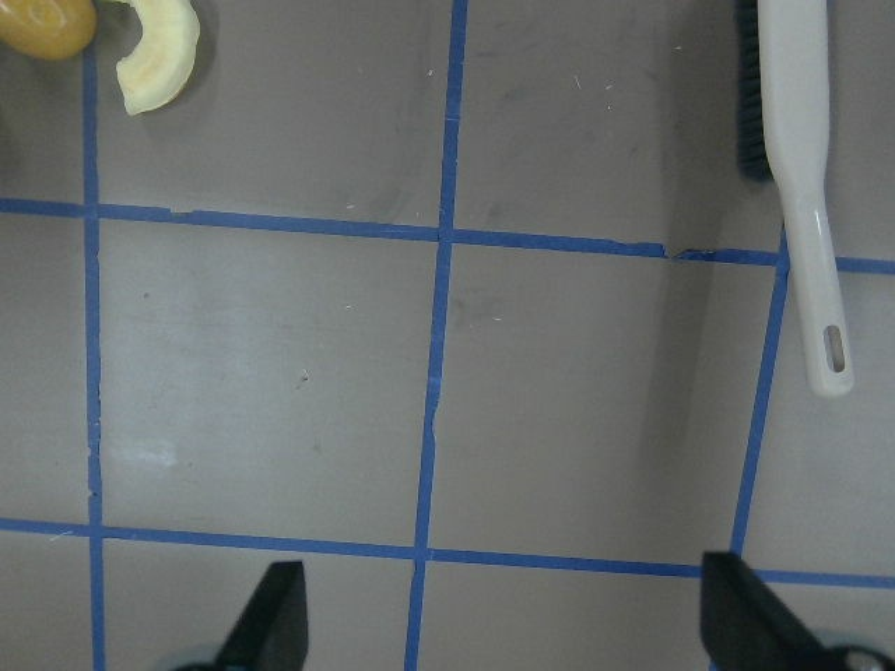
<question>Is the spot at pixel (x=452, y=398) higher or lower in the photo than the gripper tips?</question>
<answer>In the photo, the spot at pixel (x=452, y=398) appears higher than the gripper tips.</answer>
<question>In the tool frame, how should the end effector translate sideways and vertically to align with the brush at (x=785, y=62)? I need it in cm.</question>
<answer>It's 18.1 cm to the right and 19.5 cm up.</answer>
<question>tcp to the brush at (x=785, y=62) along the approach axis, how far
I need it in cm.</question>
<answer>Close to 24.0 cm.</answer>
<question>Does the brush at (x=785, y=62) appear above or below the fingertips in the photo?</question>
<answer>In the photo, the brush at (x=785, y=62) is above the fingertips.</answer>
